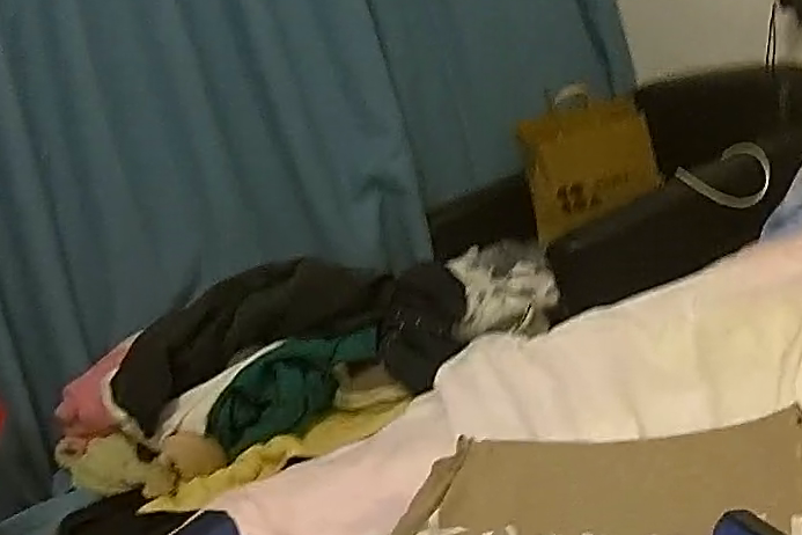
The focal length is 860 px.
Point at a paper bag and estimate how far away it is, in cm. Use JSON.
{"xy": [588, 152], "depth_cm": 164.4}
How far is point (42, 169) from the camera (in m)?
1.54
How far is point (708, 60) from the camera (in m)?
1.77
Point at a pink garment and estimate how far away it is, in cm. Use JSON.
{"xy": [87, 412], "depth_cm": 137.0}
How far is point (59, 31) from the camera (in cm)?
149.2
